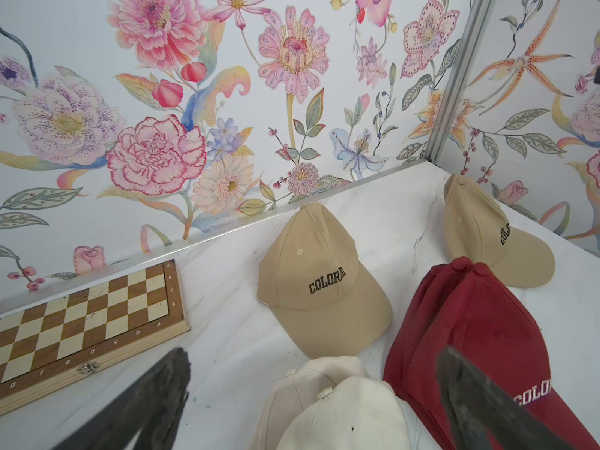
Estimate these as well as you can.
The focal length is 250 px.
Between the spot at pixel <486, 273> and the brown-and-cream chessboard at <74, 330>, the one closer to the camera is the spot at pixel <486, 273>.
Relative to the camera, the spot at pixel <539, 255> sits at a depth of 17.9 inches.
Relative to the camera, the spot at pixel <599, 293> sits at a depth of 16.6 inches.
In camera coordinates, the spot at pixel <133, 269> has a depth of 19.0 inches.
The spot at pixel <361, 97> sits 23.3 inches from the camera.
The scene depth at the spot at pixel <215, 121> is 18.0 inches.
